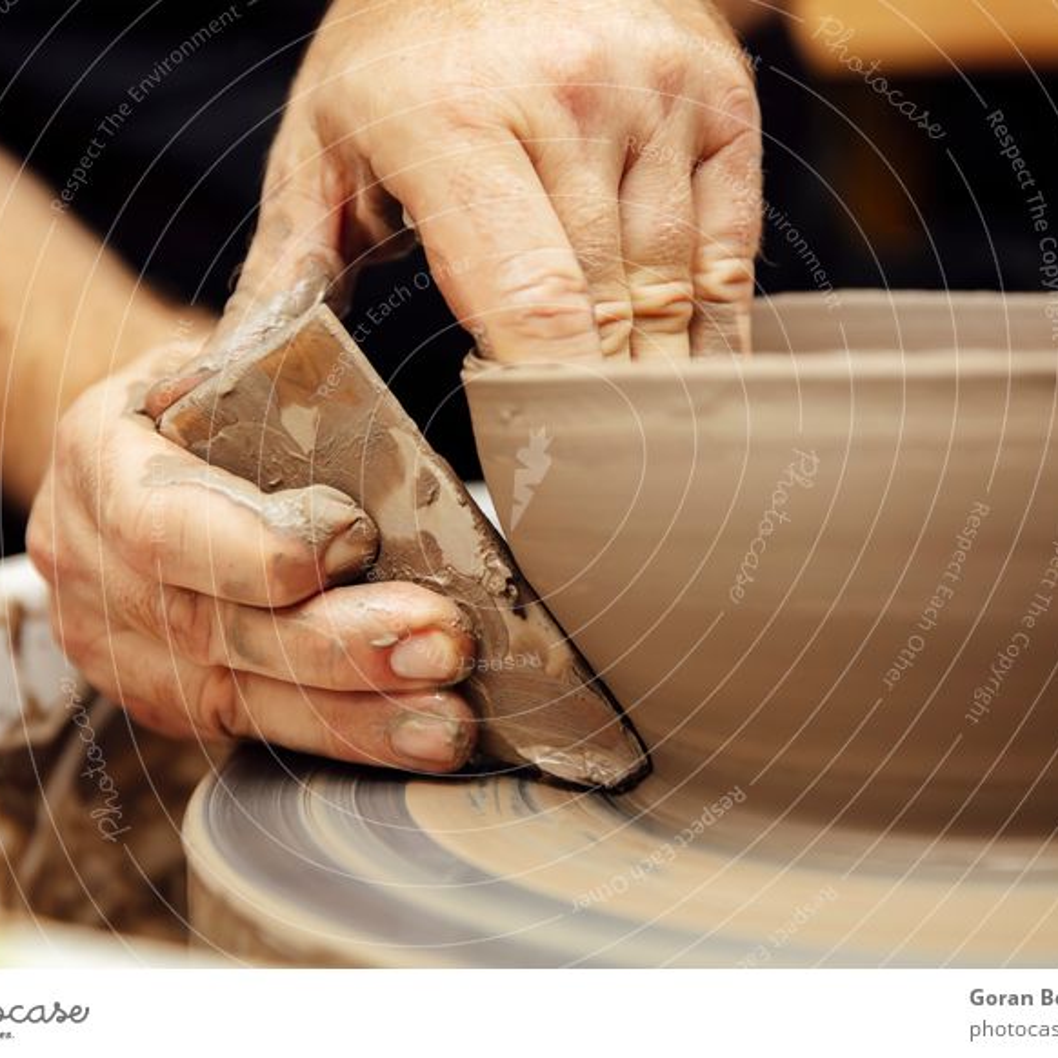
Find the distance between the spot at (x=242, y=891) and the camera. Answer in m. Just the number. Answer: 0.350
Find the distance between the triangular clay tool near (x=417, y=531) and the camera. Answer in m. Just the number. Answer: 0.381
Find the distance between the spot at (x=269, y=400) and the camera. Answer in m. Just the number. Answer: 0.380
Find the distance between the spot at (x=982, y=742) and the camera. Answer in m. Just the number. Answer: 0.343
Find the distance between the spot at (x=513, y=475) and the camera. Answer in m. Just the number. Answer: 0.368
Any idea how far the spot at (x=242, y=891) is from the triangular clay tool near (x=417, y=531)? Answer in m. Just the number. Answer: 0.082
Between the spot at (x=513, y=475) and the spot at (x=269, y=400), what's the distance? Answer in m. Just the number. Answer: 0.054
